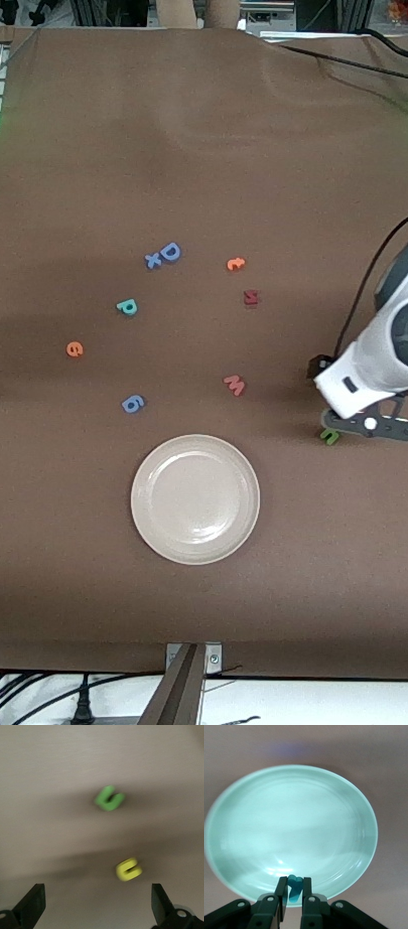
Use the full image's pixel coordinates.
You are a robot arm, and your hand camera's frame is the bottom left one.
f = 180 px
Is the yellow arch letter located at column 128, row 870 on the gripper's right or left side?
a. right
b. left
a. right

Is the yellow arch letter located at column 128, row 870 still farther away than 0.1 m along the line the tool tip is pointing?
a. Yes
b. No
b. No

